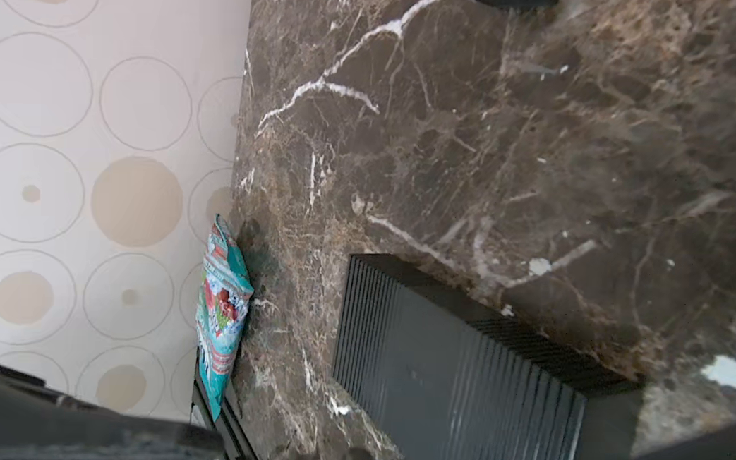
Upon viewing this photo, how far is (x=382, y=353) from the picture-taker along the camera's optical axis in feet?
0.74

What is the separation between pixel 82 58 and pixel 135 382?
37.4 cm

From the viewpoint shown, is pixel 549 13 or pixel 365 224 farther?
pixel 365 224

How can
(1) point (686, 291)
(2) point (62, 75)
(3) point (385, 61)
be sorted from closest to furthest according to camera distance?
(1) point (686, 291)
(3) point (385, 61)
(2) point (62, 75)

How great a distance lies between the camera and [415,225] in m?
0.25

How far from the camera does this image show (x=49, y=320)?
53.2cm

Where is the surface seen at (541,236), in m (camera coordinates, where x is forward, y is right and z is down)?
(0.187, 0.065, 0.002)

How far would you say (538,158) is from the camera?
18.9 centimetres

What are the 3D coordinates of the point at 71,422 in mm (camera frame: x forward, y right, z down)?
(96, -61, 37)

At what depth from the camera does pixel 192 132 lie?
57.9 centimetres

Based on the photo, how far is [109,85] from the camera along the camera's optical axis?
1.714 feet

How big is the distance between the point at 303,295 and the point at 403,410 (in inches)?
6.67

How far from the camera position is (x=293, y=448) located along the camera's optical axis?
0.36 metres

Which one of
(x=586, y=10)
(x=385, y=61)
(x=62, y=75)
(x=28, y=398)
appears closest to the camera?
(x=28, y=398)

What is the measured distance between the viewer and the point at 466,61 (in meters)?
0.23

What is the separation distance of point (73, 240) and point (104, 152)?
10.3cm

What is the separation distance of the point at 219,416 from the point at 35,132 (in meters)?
0.36

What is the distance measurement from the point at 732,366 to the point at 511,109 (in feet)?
0.36

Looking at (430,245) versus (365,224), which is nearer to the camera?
(430,245)

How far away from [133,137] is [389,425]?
0.47 metres

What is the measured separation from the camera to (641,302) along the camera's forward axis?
155 millimetres

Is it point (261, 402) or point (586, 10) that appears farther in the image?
point (261, 402)

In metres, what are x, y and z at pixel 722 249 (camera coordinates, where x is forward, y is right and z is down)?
(0.138, 0.096, 0.005)
